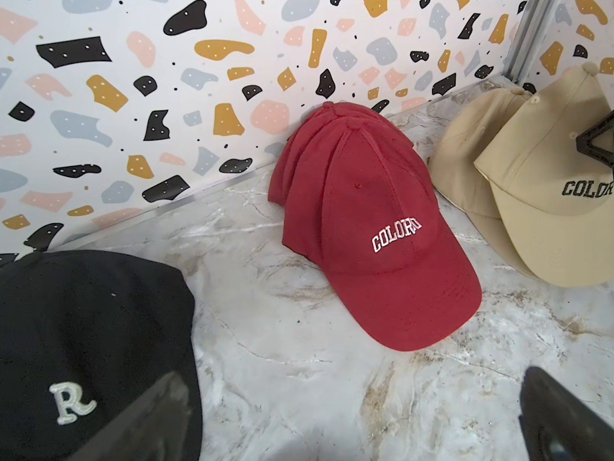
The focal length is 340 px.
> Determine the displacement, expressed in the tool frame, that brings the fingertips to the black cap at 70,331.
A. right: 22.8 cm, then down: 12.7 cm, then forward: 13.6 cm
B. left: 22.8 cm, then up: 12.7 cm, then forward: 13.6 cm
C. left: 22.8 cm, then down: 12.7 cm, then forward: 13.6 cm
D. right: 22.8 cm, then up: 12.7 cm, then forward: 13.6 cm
C
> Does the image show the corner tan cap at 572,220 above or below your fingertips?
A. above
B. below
A
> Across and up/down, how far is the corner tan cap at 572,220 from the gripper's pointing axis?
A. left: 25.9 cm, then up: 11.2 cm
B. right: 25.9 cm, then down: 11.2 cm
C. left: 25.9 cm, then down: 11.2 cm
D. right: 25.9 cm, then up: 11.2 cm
B
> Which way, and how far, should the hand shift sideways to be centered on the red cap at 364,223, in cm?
Right: 1.5 cm
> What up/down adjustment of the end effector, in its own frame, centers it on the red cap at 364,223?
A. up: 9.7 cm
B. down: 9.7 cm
B
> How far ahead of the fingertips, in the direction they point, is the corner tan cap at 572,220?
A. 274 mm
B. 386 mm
A
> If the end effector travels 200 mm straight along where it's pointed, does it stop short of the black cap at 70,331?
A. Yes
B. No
B
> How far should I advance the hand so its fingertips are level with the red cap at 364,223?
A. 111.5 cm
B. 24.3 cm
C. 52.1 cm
B
